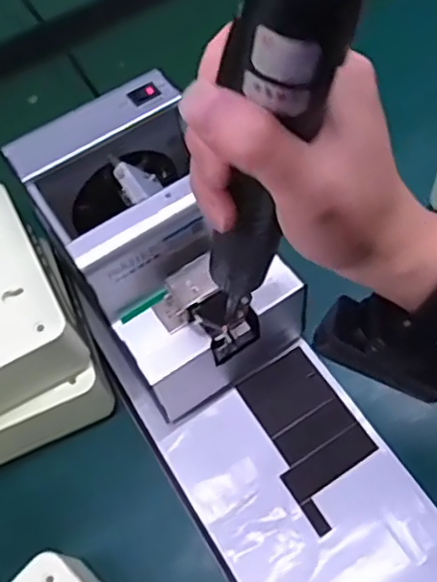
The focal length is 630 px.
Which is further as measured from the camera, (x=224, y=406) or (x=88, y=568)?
(x=224, y=406)

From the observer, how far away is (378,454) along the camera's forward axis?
44.6cm

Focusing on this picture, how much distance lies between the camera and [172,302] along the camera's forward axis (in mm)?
420

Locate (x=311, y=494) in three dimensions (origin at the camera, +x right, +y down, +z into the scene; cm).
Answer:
(6.4, 14.0, 43.6)

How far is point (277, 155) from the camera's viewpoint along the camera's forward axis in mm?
221

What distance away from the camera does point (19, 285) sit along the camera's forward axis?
0.410 metres

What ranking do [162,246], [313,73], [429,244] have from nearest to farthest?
[313,73], [429,244], [162,246]

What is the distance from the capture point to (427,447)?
441mm

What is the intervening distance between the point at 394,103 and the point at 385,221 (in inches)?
29.11

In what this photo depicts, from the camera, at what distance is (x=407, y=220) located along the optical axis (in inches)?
10.77

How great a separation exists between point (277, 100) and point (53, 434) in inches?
13.12

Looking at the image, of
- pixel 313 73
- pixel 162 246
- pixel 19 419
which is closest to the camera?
pixel 313 73

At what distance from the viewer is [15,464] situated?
0.471 m

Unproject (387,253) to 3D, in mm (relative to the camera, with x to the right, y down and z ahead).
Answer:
(73, -16, 271)

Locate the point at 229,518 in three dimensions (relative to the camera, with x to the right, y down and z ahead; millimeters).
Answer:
(8, 155, 435)

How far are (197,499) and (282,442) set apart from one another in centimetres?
7.1

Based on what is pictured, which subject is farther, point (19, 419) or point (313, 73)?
point (19, 419)

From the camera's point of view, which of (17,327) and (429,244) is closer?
(429,244)

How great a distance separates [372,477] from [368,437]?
2.8 cm

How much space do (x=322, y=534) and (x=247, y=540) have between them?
5.0cm

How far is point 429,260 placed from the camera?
28.1cm

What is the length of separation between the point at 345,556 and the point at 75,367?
0.707ft

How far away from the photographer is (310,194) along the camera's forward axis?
0.235 metres
